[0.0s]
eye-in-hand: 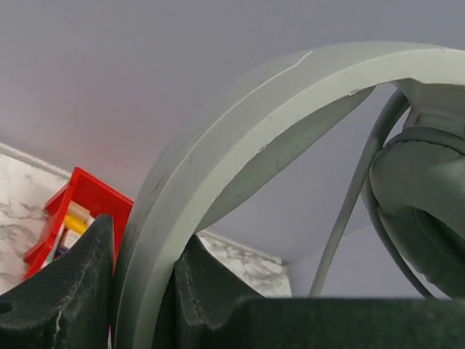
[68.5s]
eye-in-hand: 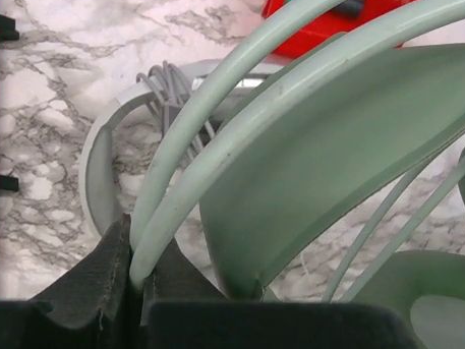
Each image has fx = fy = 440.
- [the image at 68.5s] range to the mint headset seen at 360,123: 10.4 centimeters
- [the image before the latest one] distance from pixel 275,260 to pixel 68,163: 53.7 centimeters
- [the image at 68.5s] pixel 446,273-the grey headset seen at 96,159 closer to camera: Pixel 446,273
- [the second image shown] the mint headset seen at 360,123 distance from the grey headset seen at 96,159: 27.9 centimeters
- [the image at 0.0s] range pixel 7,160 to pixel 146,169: 21.8 centimeters
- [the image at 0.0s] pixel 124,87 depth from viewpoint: 57.1 centimeters
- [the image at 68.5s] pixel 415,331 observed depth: 20.3 centimeters
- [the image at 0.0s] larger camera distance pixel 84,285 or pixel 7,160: Pixel 7,160
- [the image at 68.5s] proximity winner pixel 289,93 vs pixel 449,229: Pixel 289,93
